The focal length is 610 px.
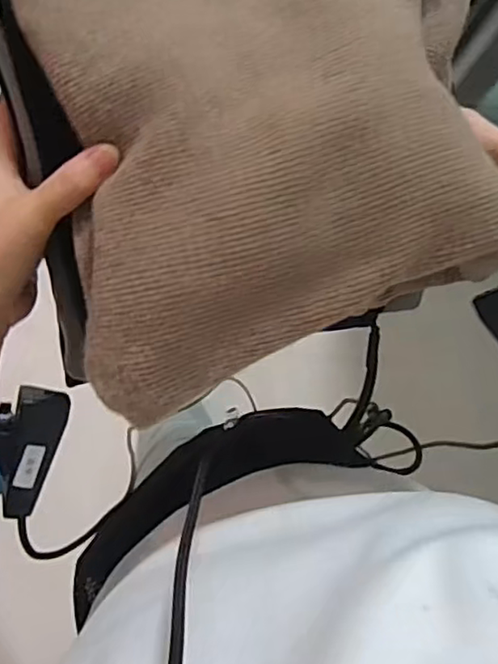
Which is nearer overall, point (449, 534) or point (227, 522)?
point (449, 534)

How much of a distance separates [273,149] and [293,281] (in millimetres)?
64

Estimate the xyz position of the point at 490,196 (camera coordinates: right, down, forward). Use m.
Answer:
(0.116, -0.066, 0.297)

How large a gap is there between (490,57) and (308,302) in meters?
0.552

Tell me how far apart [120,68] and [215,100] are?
1.97 inches

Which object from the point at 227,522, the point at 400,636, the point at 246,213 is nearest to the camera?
the point at 400,636

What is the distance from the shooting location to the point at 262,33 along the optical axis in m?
0.309

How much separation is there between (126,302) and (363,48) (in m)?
0.170

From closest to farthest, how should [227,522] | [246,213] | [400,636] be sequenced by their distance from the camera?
[400,636] → [246,213] → [227,522]

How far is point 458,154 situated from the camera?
0.973ft

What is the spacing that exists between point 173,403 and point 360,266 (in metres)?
0.116

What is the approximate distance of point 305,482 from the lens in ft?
1.363

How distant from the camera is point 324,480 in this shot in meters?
0.421

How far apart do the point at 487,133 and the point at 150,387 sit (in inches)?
10.18

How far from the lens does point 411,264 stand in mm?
306

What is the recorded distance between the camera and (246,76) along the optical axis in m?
0.301

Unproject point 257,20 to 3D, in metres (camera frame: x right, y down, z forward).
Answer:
(0.005, -0.165, 0.312)

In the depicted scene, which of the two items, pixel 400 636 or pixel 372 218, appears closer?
pixel 400 636

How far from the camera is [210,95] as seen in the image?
294 millimetres

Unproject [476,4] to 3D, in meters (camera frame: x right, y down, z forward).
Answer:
(0.257, -0.368, 0.670)

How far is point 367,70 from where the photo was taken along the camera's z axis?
0.290 metres

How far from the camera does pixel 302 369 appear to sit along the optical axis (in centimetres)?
109.6

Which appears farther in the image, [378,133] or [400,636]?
[378,133]
